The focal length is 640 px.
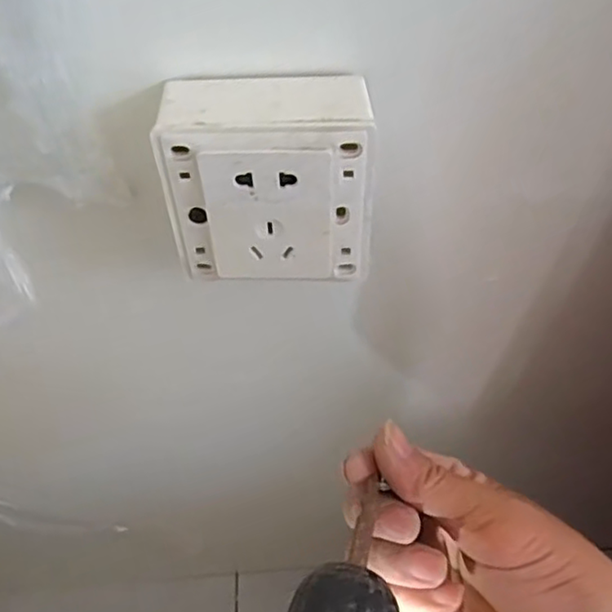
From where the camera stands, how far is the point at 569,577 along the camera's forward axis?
24.0cm

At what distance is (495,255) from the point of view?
362 mm

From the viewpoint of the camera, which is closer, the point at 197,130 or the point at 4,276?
the point at 197,130

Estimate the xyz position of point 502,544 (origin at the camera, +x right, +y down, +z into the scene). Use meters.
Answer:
(0.074, 0.090, 0.241)

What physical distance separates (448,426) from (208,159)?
0.320 m

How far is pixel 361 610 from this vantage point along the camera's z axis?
201 mm

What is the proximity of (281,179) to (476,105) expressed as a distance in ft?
0.368

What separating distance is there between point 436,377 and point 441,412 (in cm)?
4.3

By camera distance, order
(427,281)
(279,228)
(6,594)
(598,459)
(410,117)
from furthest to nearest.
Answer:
(6,594), (598,459), (427,281), (410,117), (279,228)

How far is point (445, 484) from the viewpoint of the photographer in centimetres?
25.3

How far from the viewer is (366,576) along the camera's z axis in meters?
0.211

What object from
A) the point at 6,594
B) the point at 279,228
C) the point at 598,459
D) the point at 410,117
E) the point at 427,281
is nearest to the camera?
the point at 279,228

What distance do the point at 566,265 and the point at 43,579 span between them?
659 mm

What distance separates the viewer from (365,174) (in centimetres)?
25.7

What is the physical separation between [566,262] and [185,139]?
0.236 meters

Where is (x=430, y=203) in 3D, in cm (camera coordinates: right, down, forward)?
(6.5, -5.4, 33.6)

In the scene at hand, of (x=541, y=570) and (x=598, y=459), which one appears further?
(x=598, y=459)

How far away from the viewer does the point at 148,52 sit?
0.846 ft

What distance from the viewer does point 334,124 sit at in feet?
0.797

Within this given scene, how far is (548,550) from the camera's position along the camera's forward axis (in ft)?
0.799

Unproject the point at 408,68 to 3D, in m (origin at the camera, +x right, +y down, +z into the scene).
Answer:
(0.047, -0.109, 0.294)

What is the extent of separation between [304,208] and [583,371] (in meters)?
0.336

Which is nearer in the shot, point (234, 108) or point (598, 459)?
point (234, 108)
